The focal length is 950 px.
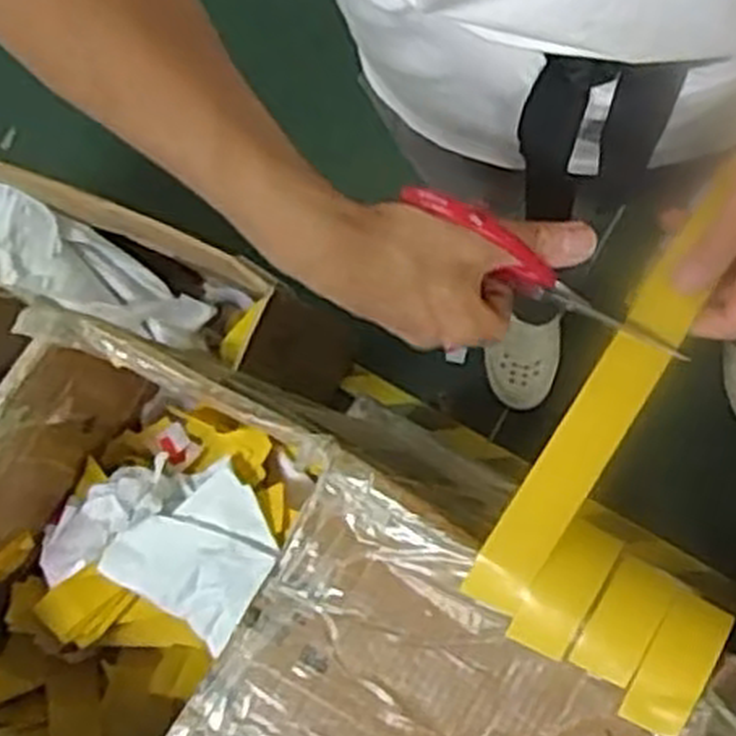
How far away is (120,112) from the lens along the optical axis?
460mm

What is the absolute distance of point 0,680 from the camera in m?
0.76

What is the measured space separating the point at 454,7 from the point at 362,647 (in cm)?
35.3

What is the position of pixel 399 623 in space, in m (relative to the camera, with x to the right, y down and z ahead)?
(0.021, 0.148, 0.554)

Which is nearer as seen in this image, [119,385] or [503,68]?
[503,68]

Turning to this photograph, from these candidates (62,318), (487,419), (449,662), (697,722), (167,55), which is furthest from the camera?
(487,419)

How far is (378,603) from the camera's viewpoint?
1.838 feet

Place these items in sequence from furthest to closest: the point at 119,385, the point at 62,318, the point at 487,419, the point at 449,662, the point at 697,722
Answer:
the point at 487,419 → the point at 119,385 → the point at 62,318 → the point at 449,662 → the point at 697,722

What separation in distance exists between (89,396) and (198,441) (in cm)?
8.0

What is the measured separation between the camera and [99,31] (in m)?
0.43

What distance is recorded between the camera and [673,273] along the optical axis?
0.53 m

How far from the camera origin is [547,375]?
1.35m

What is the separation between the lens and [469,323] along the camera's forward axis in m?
0.52

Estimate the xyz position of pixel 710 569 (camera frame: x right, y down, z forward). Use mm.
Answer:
(478, 284, 1253)

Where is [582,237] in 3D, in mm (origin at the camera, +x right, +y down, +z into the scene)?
(117, -71, 500)

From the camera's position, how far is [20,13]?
0.43 meters

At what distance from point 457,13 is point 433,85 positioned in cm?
15.2

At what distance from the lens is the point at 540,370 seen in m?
1.34

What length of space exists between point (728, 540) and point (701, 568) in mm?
60

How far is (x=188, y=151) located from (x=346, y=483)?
208 mm

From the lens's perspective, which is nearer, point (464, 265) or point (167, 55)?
point (167, 55)

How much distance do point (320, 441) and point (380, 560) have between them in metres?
0.08

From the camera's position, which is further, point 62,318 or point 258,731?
point 62,318
